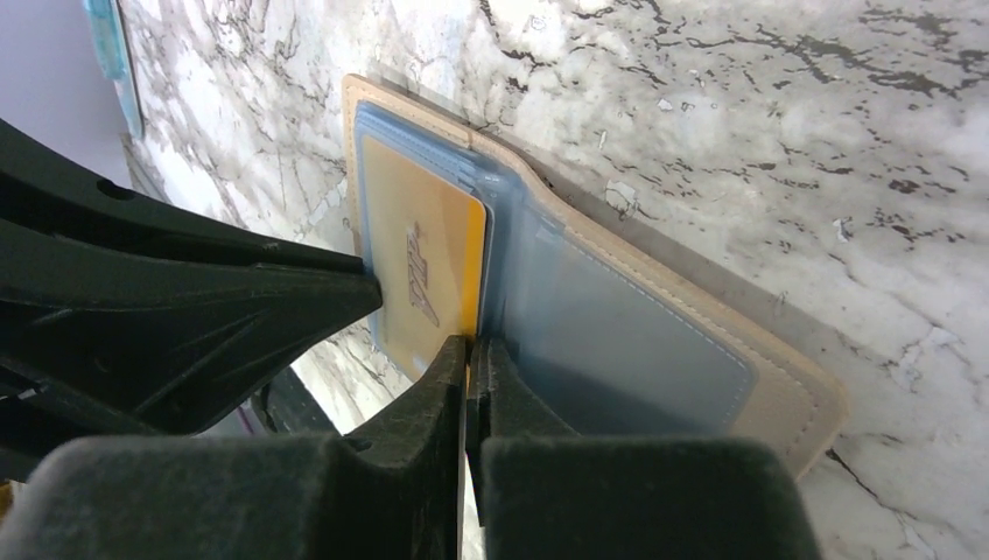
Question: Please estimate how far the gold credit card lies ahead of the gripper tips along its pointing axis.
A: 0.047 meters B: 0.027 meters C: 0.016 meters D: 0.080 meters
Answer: B

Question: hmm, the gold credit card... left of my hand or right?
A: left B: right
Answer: A

